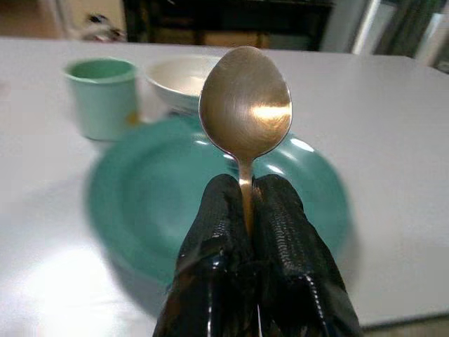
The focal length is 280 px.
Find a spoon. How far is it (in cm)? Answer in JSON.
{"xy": [245, 102], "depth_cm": 12.4}
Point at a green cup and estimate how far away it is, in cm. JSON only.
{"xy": [103, 95], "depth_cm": 30.3}
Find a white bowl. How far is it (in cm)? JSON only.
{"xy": [181, 79], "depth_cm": 42.4}
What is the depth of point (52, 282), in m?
0.203
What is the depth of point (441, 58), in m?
1.011
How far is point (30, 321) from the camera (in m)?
0.182
